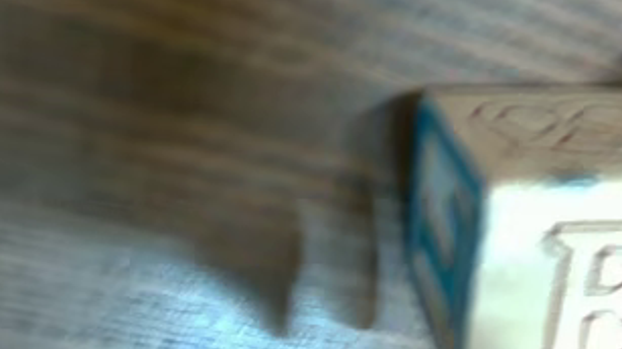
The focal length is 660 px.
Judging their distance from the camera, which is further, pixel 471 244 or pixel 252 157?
pixel 252 157

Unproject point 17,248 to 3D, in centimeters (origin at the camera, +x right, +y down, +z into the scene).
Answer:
(-4.3, 1.1, 9.6)

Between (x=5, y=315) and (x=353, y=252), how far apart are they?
0.177ft

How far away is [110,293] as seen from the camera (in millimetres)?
101

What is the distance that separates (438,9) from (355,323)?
0.051 m

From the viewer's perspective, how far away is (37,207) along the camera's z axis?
0.308 feet

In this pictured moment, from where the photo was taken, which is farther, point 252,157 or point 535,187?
point 252,157

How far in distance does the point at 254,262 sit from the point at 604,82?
5.7cm

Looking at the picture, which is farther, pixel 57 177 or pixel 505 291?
pixel 57 177

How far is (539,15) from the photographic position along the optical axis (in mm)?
87

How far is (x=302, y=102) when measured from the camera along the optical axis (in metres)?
0.090

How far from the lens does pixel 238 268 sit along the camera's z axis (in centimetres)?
10.0

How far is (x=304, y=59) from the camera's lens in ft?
0.286

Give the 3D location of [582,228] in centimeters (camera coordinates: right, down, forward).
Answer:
(2.7, 0.5, 6.5)

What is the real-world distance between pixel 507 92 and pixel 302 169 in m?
0.031

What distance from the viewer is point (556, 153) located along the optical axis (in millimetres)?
70

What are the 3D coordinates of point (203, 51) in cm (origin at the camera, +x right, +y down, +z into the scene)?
(-1.4, -1.6, 8.6)

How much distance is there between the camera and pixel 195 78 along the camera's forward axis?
8.8 cm

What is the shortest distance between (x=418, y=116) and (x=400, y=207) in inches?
0.57

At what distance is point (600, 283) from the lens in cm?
6.7
